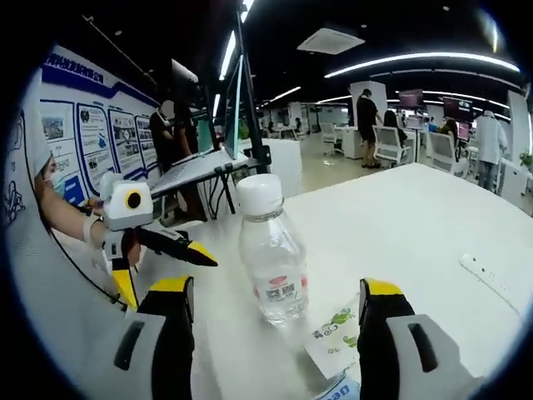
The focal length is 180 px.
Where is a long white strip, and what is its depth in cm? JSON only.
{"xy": [348, 68], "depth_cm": 341.2}
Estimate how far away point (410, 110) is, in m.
2.278
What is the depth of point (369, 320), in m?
0.063
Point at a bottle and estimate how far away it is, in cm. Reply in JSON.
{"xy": [272, 252], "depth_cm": 12.3}
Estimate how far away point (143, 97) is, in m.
2.391
